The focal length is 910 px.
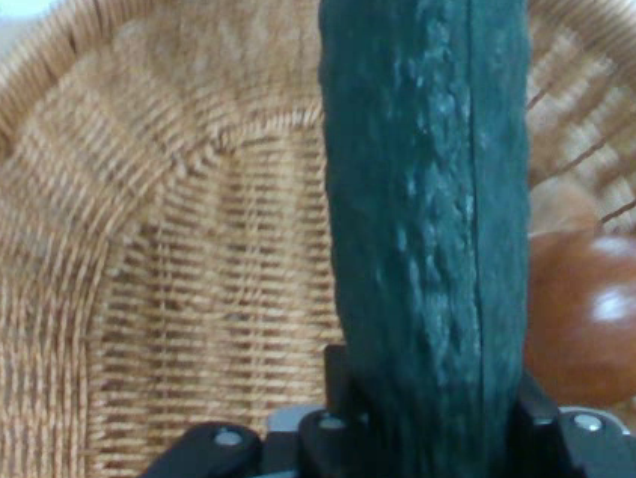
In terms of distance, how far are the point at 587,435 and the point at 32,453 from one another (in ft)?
0.706

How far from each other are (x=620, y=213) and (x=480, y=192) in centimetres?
20.0

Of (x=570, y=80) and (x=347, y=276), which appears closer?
(x=347, y=276)

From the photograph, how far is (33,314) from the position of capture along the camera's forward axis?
1.007 feet

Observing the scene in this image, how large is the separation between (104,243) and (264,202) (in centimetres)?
5.9

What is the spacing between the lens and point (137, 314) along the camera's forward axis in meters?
0.319

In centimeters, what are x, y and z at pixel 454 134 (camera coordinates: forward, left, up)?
(13.8, -2.0, 1.6)

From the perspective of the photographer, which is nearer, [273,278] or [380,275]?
[380,275]

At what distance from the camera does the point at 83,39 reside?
298 mm

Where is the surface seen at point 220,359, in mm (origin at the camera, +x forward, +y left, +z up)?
(318, 34, -42)

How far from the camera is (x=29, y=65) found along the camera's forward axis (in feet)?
0.956

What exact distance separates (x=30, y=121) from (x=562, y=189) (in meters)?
0.183

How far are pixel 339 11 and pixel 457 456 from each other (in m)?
0.072

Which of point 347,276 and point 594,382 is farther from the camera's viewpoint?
point 594,382

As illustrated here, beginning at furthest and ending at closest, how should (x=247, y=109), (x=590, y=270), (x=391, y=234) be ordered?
(x=247, y=109), (x=590, y=270), (x=391, y=234)

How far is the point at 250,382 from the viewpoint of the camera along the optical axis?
12.46 inches

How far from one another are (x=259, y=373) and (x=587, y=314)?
4.34 inches

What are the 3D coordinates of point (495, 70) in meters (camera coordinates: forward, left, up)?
(0.139, -0.027, 0.025)

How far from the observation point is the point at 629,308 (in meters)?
0.279

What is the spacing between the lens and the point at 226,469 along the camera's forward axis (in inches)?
4.96

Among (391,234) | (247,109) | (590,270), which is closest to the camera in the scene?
(391,234)

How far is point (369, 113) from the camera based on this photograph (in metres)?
0.140

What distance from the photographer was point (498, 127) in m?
0.141
